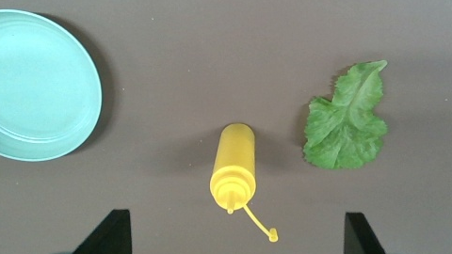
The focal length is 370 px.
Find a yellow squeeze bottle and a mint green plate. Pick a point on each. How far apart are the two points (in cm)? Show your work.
Yellow squeeze bottle: pixel (232, 181), depth ≈ 36.6 cm
Mint green plate: pixel (31, 87), depth ≈ 47.5 cm
Difference in the image plane ≈ 29.0 cm
Depth difference = 47.5 - 36.6 = 10.9 cm
Distance = √(difference in the image plane² + depth difference²) = √(29.0² + 10.9²) = 31.0 cm
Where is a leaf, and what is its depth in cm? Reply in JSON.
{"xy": [343, 129], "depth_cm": 50.1}
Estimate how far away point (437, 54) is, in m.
0.489
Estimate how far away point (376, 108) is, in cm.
50.7
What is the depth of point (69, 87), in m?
0.476
